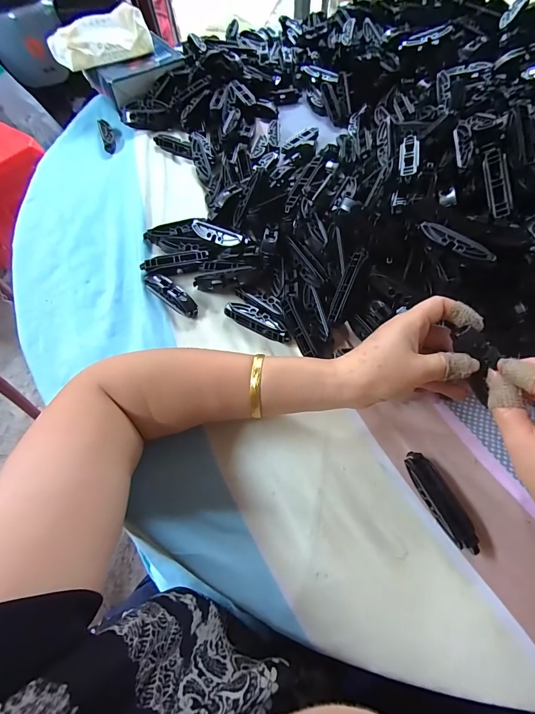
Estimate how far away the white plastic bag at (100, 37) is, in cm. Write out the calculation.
Endpoints: (53, 58), (146, 24)
Real size ~ 15.8 cm
Size in the image = sqrt((146 - 53)**2 + (58 - 24)**2) = 99 px
Focal length ~ 340 px
Depth = focal length * real size / size in the image = 340 * 15.8 / 99 = 54.3 cm
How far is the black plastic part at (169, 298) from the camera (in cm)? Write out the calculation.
Endpoints: (145, 275), (197, 317)
Real size ~ 7.4 cm
Size in the image = sqrt((197 - 145)**2 + (317 - 275)**2) = 67 px
Depth = focal length * real size / size in the image = 340 * 7.4 / 67 = 37.6 cm
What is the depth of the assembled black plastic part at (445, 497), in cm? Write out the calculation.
Endpoints: (408, 452), (476, 554)
Real size ~ 10.3 cm
Size in the image = sqrt((476 - 408)**2 + (554 - 452)**2) = 123 px
Depth = focal length * real size / size in the image = 340 * 10.3 / 123 = 28.5 cm
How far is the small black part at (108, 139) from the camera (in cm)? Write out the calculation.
Endpoints: (101, 119), (111, 155)
Real size ~ 5.9 cm
Size in the image = sqrt((111 - 101)**2 + (155 - 119)**2) = 37 px
Depth = focal length * real size / size in the image = 340 * 5.9 / 37 = 54.2 cm
